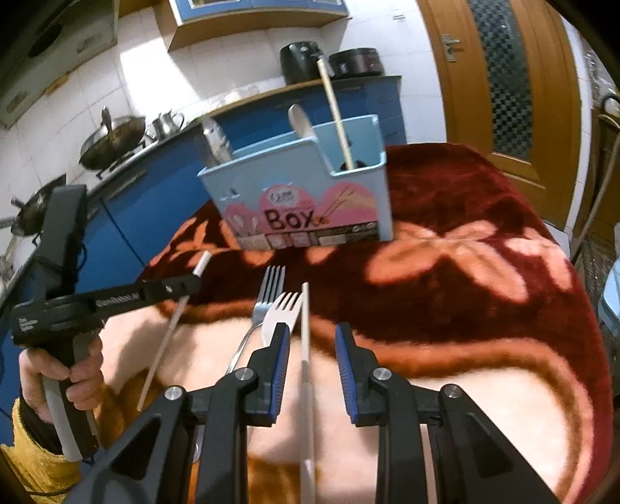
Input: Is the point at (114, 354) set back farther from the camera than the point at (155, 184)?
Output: no
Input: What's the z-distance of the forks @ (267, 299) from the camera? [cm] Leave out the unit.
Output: 20.2
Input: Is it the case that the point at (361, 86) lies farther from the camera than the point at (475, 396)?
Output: yes
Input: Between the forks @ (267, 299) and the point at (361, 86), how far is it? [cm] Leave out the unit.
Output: 123.5
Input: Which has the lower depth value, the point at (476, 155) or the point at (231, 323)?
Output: point at (231, 323)
